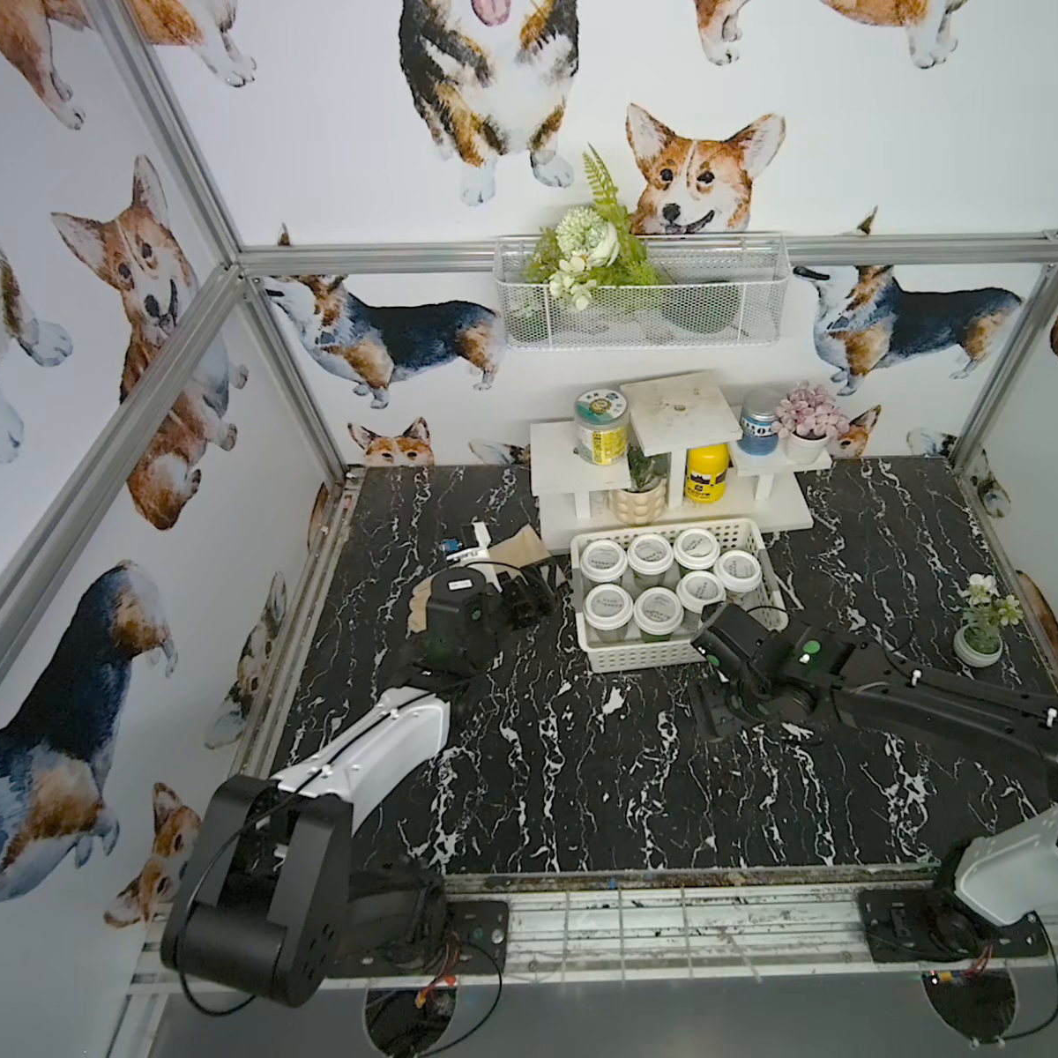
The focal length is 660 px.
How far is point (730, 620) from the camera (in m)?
0.655
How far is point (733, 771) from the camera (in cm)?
87.6
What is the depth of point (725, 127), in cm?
84.0
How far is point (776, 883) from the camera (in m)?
0.804
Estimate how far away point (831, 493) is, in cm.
119.9
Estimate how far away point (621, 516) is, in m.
1.120
